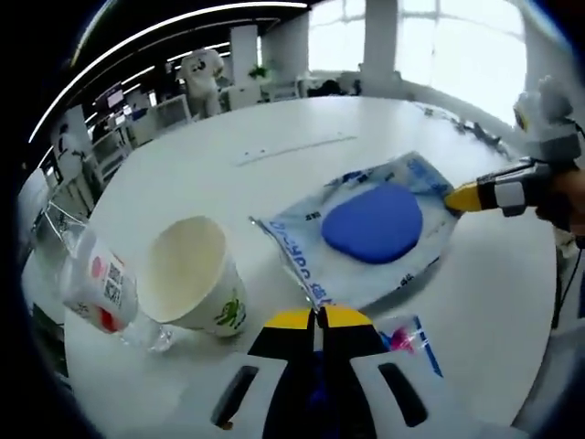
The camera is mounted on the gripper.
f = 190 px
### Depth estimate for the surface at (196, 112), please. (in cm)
178.2 cm

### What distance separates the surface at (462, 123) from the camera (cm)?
78.2 cm

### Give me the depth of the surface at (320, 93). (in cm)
211.8 cm

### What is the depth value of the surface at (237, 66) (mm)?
2833 mm

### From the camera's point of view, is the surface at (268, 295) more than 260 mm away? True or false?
False

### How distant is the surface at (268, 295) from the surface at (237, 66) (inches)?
180.9 in

